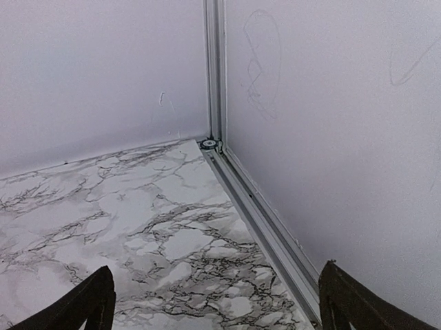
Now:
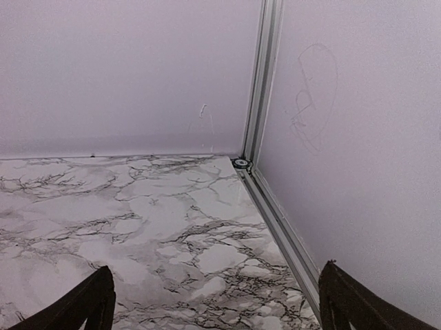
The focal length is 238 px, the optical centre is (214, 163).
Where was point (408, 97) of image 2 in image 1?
[350, 45]
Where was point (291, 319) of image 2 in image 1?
[261, 298]
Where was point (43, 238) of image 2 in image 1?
[24, 250]
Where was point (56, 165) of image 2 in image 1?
[32, 178]
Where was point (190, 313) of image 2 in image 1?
[158, 301]
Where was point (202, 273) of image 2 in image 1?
[168, 260]
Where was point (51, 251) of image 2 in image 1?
[32, 261]
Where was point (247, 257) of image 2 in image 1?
[213, 238]
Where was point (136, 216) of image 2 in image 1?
[105, 214]
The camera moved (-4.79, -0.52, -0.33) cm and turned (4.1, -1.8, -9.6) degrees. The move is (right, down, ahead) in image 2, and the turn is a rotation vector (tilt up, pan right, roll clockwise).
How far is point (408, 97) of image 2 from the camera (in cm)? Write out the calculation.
Match in image 1: (350, 45)
Lens distortion: too large to triangulate
Depth ≈ 16.4 cm
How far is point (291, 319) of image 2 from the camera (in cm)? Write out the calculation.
Match in image 1: (261, 298)
Lens distortion: too large to triangulate
Depth ≈ 19.0 cm
